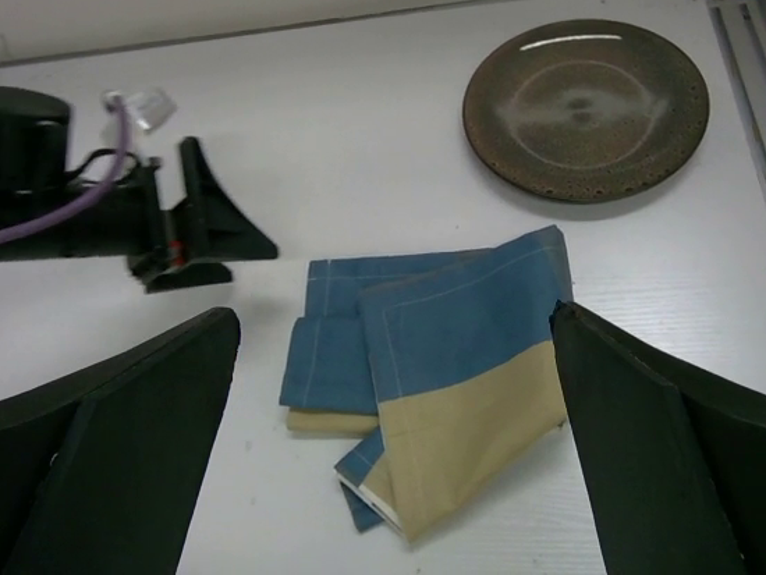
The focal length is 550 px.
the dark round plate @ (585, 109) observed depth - 57.4 cm
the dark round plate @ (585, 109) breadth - 23.9 cm
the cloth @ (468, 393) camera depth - 43.3 cm
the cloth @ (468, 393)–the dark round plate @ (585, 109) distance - 32.5 cm
